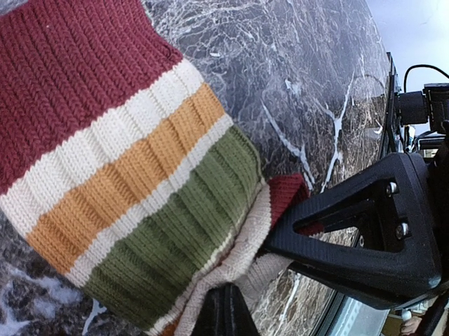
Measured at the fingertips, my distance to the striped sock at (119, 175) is 6.4 cm.
